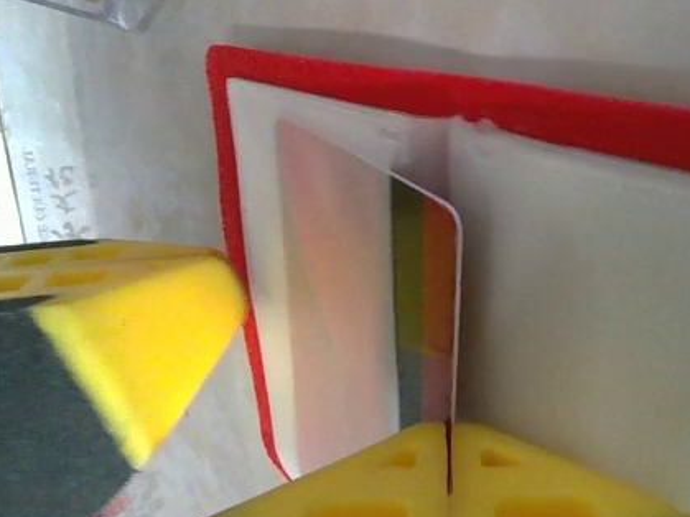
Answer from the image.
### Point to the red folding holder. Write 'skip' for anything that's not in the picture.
(656, 134)

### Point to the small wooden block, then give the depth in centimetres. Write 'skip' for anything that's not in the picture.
skip

